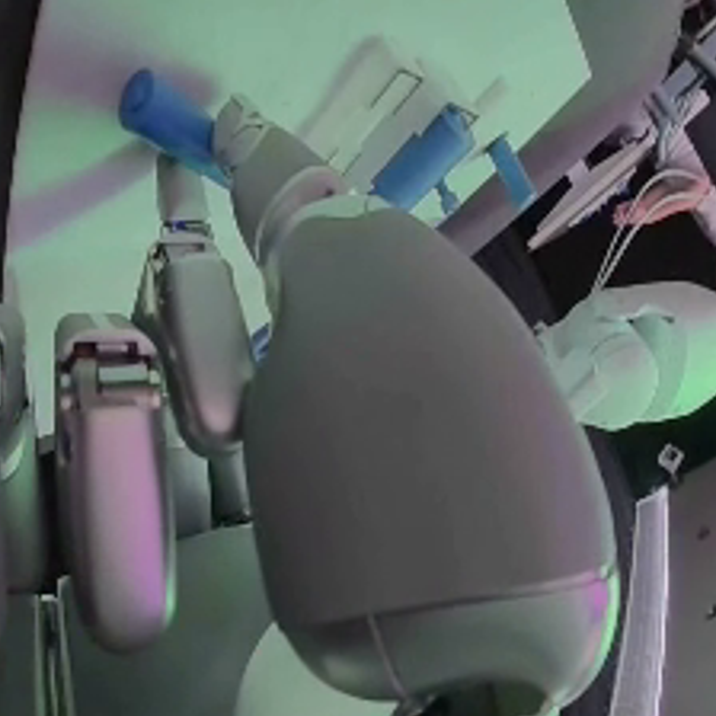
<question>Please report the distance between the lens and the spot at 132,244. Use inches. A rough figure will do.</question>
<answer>Close to 6 in.</answer>
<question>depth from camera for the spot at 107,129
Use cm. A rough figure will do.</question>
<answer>10 cm from the camera.</answer>
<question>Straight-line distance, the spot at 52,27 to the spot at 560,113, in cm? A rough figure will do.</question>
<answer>It's about 42 cm.</answer>
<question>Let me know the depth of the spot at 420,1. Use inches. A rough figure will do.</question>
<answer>Its depth is about 5 in.</answer>
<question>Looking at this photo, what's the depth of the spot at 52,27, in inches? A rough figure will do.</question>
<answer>3 in.</answer>
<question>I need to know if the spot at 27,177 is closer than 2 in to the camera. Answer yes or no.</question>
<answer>no</answer>
